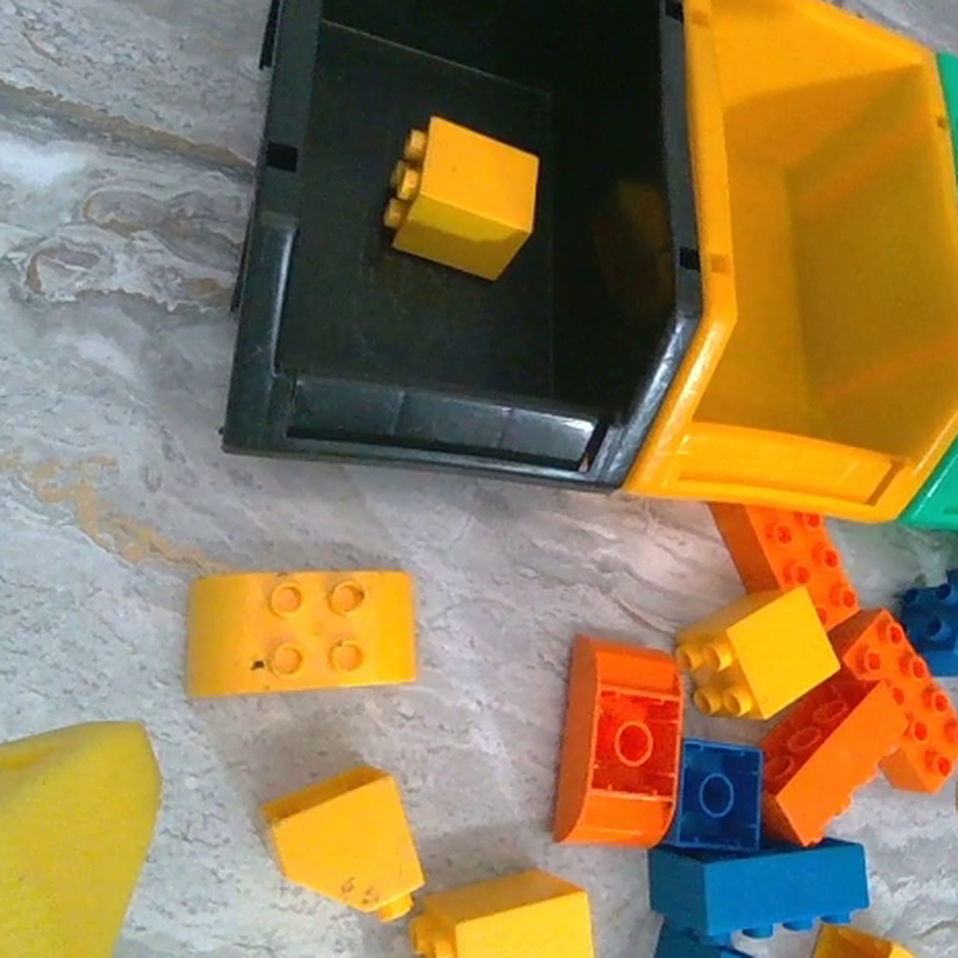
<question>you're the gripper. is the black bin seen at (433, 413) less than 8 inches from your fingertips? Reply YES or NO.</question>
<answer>YES.</answer>
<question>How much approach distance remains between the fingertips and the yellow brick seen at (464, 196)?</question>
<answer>19.7 centimetres.</answer>
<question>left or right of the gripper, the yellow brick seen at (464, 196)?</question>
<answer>Left.</answer>
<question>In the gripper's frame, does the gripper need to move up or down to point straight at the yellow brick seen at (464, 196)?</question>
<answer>Up.</answer>
